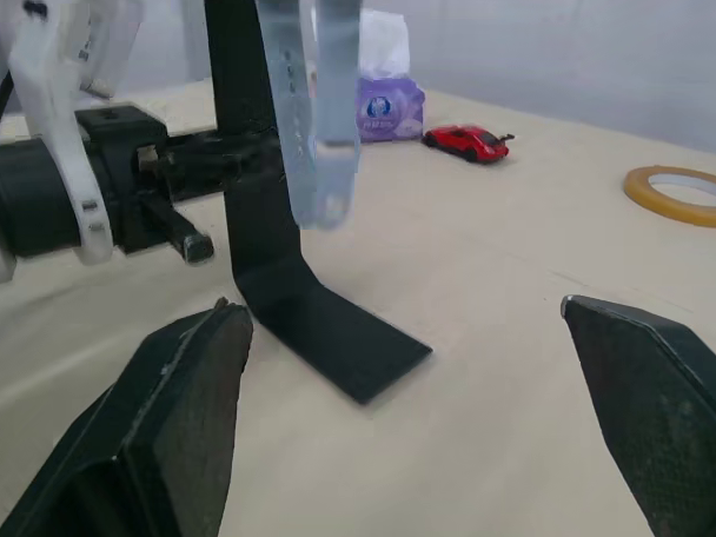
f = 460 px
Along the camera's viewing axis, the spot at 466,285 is 317 millimeters out.
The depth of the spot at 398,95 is 527 millimeters.
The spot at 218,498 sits 75 millimeters from the camera.
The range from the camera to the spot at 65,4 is 156 millimeters.
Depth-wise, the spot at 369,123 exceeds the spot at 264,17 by 367 millimeters.
